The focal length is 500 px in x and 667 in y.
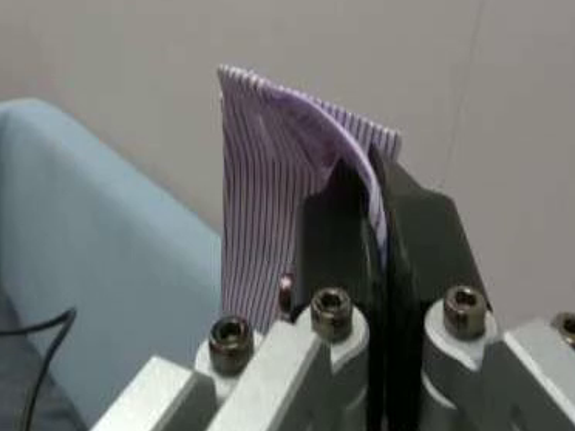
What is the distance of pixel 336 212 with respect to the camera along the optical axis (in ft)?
0.37

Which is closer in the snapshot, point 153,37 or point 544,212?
point 544,212

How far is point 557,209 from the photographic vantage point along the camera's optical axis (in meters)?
0.58

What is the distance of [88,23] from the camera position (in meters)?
1.35

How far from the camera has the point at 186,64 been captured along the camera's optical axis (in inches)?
42.10

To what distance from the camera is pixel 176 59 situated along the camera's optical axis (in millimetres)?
1090

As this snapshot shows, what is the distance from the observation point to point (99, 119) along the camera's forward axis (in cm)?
133.2

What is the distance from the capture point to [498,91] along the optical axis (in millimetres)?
619

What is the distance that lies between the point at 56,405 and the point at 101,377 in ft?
0.35

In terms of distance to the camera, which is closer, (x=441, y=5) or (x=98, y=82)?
(x=441, y=5)

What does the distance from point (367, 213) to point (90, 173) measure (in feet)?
3.70

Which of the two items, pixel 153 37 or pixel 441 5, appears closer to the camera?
pixel 441 5

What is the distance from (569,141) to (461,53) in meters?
0.16

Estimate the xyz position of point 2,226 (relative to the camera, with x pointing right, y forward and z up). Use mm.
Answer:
(-779, 1421, -20)

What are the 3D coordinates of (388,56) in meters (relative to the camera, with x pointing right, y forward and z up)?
(0.148, 0.727, 0.176)

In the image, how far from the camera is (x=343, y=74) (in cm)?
78.7

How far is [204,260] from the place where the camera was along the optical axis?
2.936 feet

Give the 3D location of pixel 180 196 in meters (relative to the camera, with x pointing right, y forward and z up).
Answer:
(-0.233, 1.110, 0.032)

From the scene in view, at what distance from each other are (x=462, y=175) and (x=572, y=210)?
0.14 meters

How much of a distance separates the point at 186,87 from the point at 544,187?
73.6 cm

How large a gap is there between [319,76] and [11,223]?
984 millimetres
